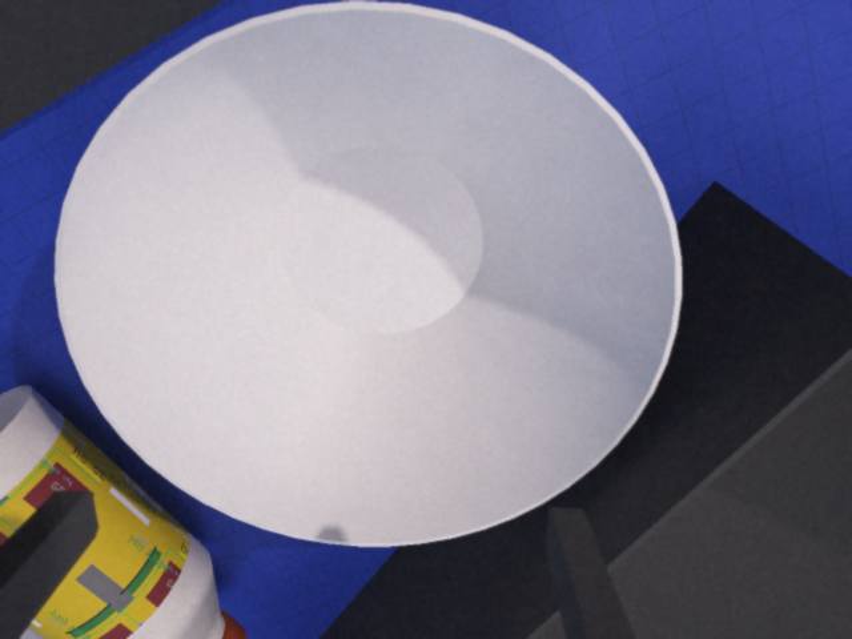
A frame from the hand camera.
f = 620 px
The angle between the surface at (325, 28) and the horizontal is 64 degrees.
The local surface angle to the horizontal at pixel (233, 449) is 59 degrees.
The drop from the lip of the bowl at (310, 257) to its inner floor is 5.6 cm.
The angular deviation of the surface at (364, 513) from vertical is 28 degrees.
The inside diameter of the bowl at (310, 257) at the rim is 14.4 cm.
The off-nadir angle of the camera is 31 degrees.
